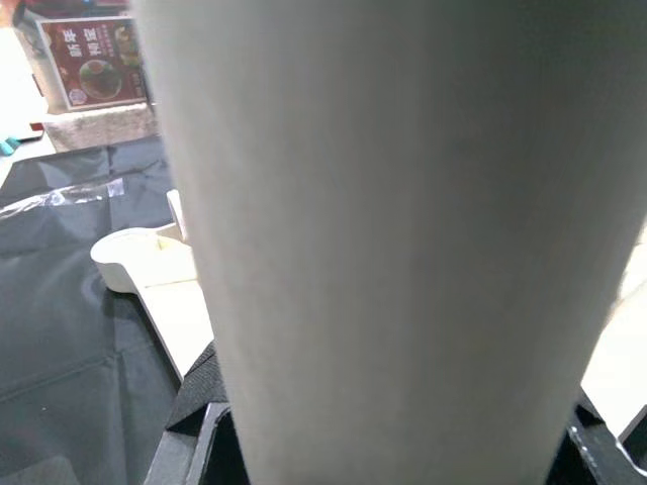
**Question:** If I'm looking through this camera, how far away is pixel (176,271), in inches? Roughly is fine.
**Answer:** 13in.

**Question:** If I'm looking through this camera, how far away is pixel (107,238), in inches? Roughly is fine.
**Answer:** 14in.

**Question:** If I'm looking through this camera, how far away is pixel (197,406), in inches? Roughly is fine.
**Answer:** 3in.

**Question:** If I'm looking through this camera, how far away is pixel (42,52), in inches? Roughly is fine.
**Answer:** 35in.

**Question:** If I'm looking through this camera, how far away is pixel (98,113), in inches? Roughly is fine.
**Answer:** 36in.

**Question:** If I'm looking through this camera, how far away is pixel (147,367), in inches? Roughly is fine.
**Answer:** 10in.

